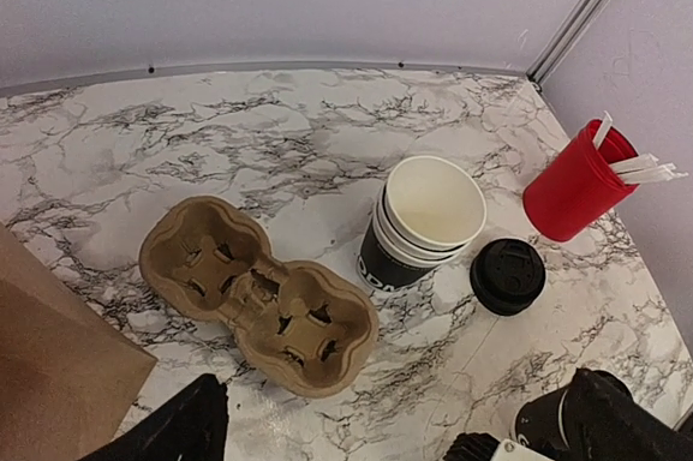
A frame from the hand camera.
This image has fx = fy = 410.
<question>If the gripper moved sideways into the black lid, which side of the gripper, right or left, would trail behind the contact, as the camera sees it?</question>
<answer>Left</answer>
<question>Which way, right or left in the camera view, would the black lid need to slide to close the horizontal gap with the brown two-cup pulp carrier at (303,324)?</question>
<answer>Left</answer>
<question>If this photo were flipped horizontally, would the brown two-cup pulp carrier appear on the left or right side of the gripper?</question>
<answer>Right</answer>
